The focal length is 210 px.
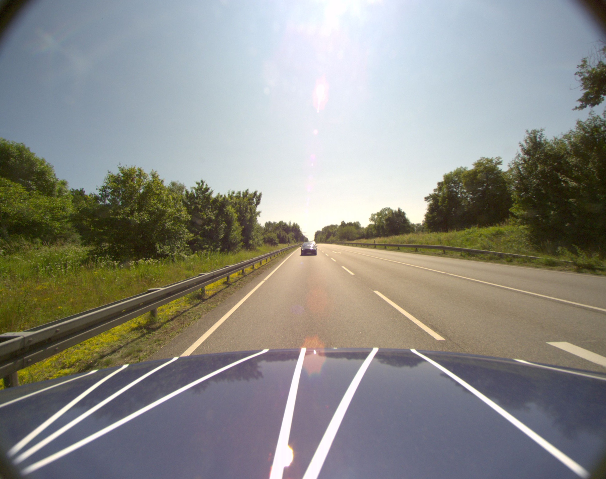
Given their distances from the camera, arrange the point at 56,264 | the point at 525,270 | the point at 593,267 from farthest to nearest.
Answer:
the point at 525,270 → the point at 593,267 → the point at 56,264

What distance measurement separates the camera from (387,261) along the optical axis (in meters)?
14.3

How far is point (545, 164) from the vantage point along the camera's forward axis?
41.3 ft

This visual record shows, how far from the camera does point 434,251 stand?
20.0 m

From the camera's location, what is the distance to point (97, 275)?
23.6 ft

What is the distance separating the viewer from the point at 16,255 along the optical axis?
10541mm

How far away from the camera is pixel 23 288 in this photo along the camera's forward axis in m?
5.71

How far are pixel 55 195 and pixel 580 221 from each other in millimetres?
36894

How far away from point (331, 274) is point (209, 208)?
36.5 feet

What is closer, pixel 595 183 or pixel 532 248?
pixel 595 183

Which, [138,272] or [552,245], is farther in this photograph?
[552,245]

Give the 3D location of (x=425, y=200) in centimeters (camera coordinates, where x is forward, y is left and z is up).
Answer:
(3882, -2215, 748)

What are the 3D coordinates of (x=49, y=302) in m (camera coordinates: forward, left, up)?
(5.12, 6.13, -1.44)

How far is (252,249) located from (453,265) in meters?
18.9

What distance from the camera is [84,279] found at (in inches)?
257

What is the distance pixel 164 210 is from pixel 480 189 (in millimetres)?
36673

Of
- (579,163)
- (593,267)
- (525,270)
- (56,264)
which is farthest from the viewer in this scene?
(579,163)

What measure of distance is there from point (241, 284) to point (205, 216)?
902 cm

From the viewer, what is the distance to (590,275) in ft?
24.5

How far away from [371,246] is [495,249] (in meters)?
19.6

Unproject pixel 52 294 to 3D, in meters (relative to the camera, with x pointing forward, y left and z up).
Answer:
(5.39, 6.38, -1.33)

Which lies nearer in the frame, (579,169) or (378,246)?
(579,169)

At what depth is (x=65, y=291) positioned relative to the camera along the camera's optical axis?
18.4ft
